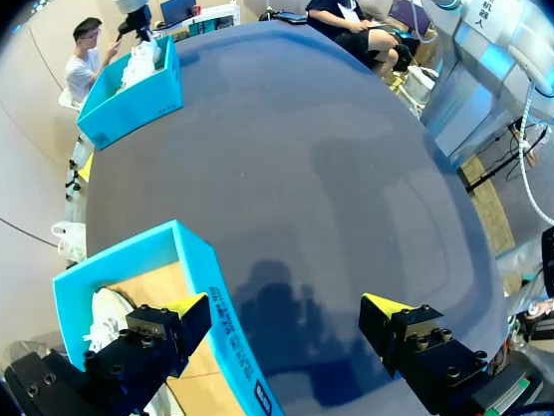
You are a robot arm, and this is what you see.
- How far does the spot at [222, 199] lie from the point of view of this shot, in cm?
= 39.2
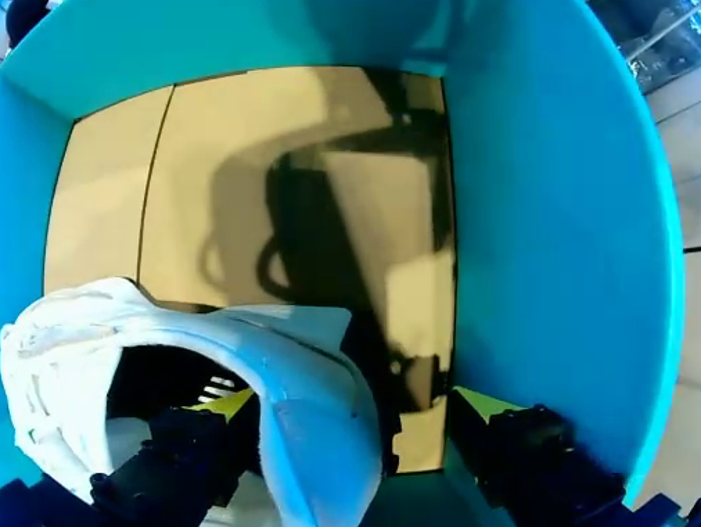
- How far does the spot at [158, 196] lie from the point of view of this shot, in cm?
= 16.9
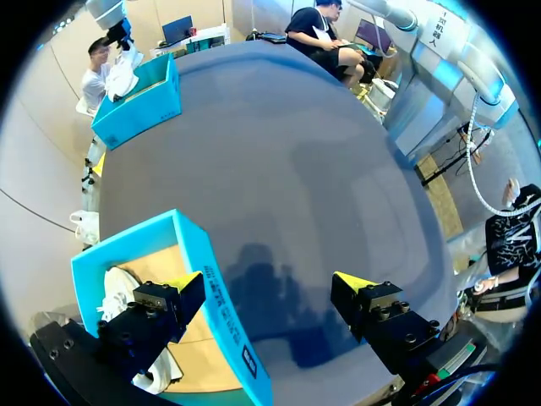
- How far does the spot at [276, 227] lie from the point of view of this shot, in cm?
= 36.5
